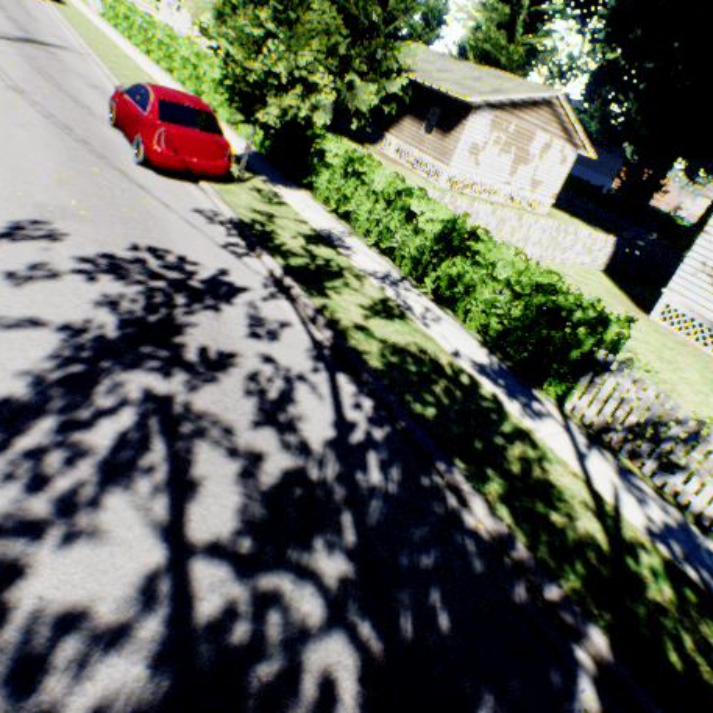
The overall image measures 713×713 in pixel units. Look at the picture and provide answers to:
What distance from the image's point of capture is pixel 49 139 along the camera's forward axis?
36.6ft

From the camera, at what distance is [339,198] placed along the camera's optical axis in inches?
542

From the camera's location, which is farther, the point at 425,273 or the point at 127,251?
the point at 425,273

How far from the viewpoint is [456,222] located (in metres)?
9.83

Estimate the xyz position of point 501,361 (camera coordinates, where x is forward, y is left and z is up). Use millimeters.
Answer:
(9131, -2728, -72)

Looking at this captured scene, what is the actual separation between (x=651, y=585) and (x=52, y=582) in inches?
222

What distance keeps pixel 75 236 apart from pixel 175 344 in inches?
119

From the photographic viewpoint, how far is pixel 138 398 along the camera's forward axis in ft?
18.2

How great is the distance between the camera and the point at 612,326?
7.70 metres

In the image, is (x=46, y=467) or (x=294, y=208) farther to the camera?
(x=294, y=208)

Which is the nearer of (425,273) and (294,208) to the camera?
(425,273)

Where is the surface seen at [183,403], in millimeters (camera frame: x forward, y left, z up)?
(5690, 1835, -476)

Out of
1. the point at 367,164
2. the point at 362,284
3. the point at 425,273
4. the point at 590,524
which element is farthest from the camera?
the point at 367,164

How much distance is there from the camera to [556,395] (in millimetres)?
8909

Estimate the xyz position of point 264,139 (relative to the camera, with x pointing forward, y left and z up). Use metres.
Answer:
(12.92, 2.38, 5.71)

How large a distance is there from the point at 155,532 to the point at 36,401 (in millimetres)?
1847

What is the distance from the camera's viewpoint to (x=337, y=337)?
7810mm

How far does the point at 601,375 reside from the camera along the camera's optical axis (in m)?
7.92

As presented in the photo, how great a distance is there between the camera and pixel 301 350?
7.39 metres

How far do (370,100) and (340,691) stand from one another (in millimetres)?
26047

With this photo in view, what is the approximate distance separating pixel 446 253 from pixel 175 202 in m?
5.80

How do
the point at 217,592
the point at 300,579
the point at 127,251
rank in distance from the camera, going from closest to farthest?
the point at 217,592
the point at 300,579
the point at 127,251

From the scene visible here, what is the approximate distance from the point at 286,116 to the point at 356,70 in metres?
18.6
